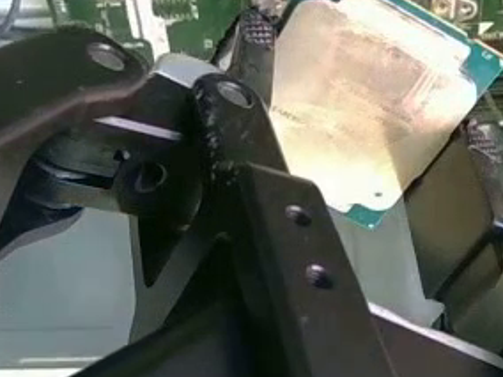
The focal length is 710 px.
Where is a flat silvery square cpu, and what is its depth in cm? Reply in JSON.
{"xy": [376, 103], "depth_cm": 14.3}
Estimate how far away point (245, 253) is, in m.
0.081
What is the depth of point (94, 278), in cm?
28.1
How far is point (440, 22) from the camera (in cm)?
13.8
